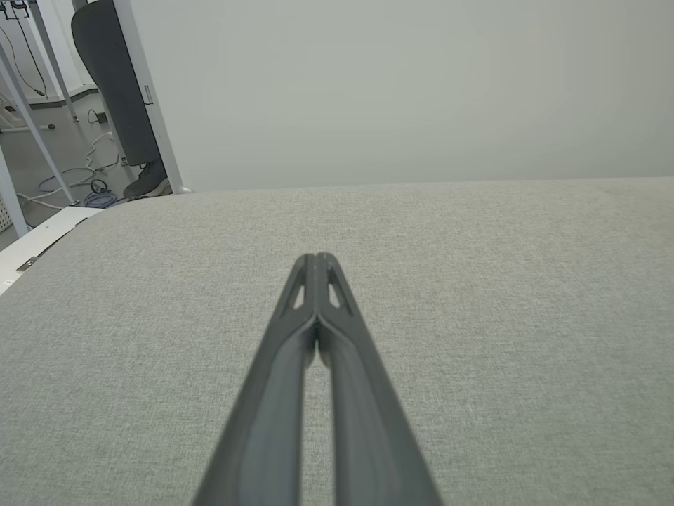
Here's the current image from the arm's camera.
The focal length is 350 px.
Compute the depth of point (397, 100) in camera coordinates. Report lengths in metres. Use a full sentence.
In this image, the depth of point (397, 100) is roughly 0.625 meters.
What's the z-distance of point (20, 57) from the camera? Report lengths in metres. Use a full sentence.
From the viewpoint of this photo, point (20, 57) is 2.050 meters away.
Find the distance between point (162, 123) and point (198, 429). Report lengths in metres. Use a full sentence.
Measured in 3D, the distance from point (162, 123) to point (198, 429) is 0.631 meters.
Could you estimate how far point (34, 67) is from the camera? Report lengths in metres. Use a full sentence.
From where the picture was taken, point (34, 67) is about 2.104 meters away.
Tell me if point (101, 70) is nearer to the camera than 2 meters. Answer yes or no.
yes
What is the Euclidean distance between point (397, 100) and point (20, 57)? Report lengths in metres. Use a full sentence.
From point (397, 100) to point (20, 57) it is 2.933 meters.
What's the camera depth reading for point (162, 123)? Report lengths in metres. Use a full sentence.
In this image, the depth of point (162, 123) is roughly 0.645 meters.
